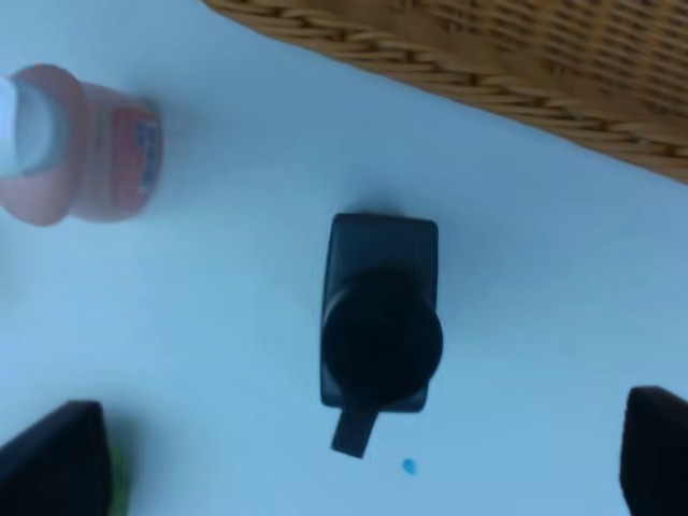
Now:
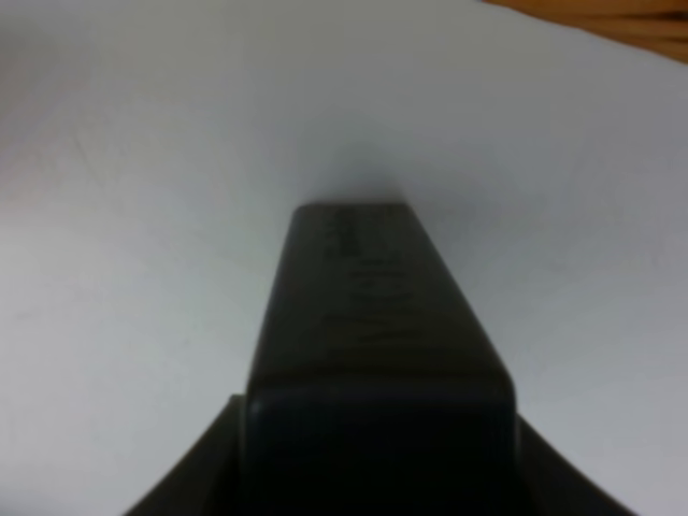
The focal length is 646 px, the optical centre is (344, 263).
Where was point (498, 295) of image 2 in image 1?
[452, 273]
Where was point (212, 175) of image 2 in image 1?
[280, 189]
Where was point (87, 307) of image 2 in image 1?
[200, 266]
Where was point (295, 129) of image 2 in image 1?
[329, 164]
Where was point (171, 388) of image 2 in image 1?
[245, 323]
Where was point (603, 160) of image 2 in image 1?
[513, 191]
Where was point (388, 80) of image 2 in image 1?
[384, 139]
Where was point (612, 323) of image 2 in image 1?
[526, 296]
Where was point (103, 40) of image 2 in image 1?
[228, 112]
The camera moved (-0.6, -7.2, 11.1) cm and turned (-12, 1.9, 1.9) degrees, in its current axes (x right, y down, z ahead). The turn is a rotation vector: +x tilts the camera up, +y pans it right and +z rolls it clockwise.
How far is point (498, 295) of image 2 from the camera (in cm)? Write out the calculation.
Same point in image 1: (452, 273)
Lens distortion: small
With the camera's turn undone = (452, 273) rotated by (12, -1.9, -1.9) degrees = (430, 133)
Disparity in y = 133 - 295 = -162 px
Pixels from centre = 133 - 263 = -130 px
Depth = (focal length × move down - pixels from centre × move ahead) / disparity = (646 × (-7.2) - (-130) × 11.1) / (-162) = (-4651.2 - (-1443)) / (-162) = -3208.2 / (-162) = 19.8 cm
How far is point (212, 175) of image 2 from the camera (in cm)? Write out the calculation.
Same point in image 1: (280, 189)
Lens distortion: small
With the camera's turn undone = (280, 189) rotated by (12, -1.9, -1.9) degrees = (250, 49)
Disparity in y = 49 - 175 = -126 px
Pixels from centre = 49 - 263 = -214 px
Depth = (focal length × move down - pixels from centre × move ahead) / disparity = (646 × (-7.2) - (-214) × 11.1) / (-126) = (-4651.2 - (-2375.4)) / (-126) = -2275.8 / (-126) = 18.1 cm
